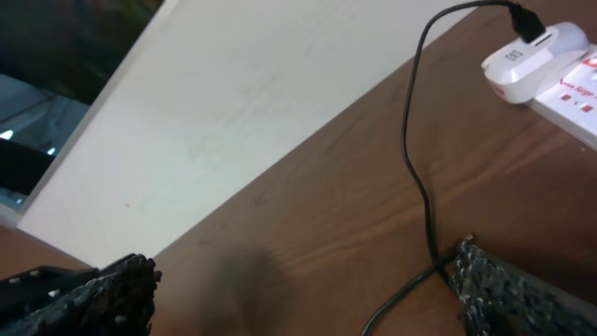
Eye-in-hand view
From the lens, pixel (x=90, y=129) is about 67.8 cm away.
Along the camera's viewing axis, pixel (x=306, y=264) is 38.0 cm out.
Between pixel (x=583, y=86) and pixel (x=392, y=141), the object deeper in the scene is pixel (x=392, y=141).
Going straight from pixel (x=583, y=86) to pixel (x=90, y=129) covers 81.7 cm.
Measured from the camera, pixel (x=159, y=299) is 67.2 cm away.
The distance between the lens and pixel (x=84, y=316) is 6.8 cm.
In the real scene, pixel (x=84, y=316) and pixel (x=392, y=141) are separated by 40.2 cm, point to point.
